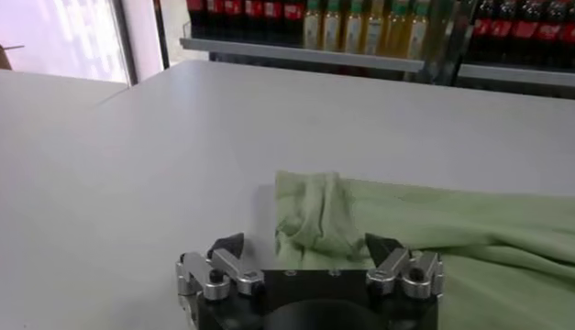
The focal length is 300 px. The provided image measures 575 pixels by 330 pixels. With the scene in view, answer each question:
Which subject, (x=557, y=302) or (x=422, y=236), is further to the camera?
(x=422, y=236)

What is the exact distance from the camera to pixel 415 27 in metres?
1.009

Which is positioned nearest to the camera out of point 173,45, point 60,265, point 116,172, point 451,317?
point 451,317

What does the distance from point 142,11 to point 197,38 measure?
0.893 metres

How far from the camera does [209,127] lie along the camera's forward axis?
1.259ft

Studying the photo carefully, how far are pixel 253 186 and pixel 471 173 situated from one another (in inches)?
9.40

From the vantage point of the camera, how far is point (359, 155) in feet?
1.143

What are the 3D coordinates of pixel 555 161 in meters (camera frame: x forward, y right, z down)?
(0.362, 0.324, -0.004)

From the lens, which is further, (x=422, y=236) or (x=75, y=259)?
(x=422, y=236)

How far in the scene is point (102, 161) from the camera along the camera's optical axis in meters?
0.309

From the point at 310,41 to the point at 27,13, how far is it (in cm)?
190.1

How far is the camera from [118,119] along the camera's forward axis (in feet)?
1.272

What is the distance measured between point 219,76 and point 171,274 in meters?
0.423

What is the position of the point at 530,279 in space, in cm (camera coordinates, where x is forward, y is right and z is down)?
(20.7, 16.9, 8.0)

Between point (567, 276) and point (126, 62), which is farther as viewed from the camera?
point (126, 62)

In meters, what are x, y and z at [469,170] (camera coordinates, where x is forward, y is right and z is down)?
(0.333, 0.202, 0.007)

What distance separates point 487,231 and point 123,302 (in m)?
0.261

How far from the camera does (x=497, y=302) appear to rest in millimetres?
188

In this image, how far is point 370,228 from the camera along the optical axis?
25.3 cm

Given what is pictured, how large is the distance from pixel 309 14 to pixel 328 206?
96.0 cm

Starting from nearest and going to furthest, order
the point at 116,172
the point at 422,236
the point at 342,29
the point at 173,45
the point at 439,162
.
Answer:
the point at 422,236 → the point at 116,172 → the point at 439,162 → the point at 342,29 → the point at 173,45

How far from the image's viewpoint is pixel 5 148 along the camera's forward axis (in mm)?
320

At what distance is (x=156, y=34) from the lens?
1.792 metres
